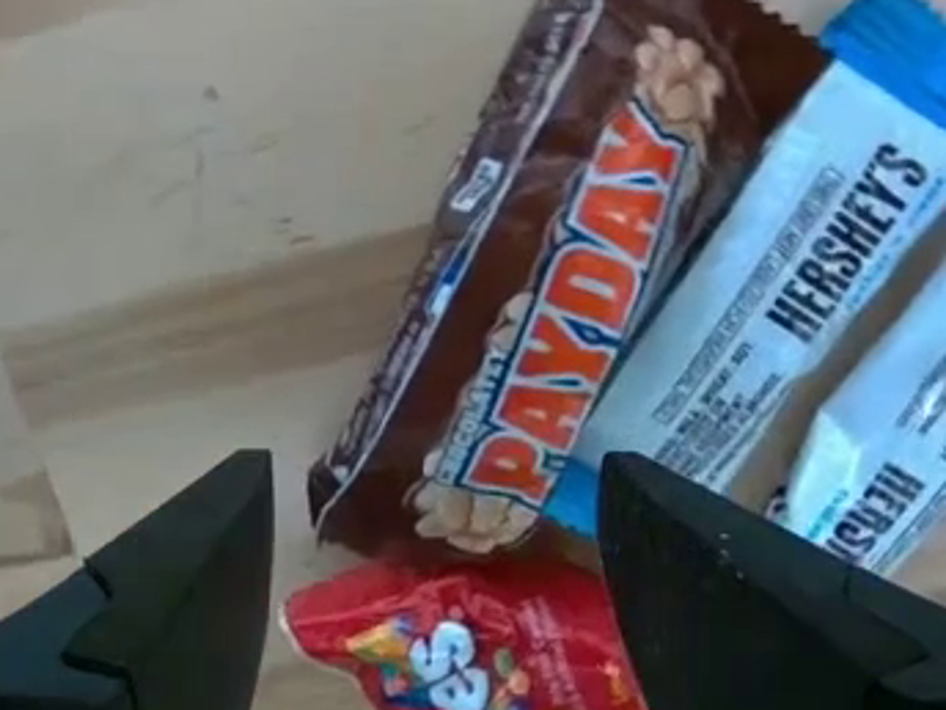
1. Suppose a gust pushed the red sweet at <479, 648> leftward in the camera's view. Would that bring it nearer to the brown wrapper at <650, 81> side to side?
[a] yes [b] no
[b] no
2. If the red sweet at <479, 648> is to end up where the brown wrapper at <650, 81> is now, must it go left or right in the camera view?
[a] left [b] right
[b] right
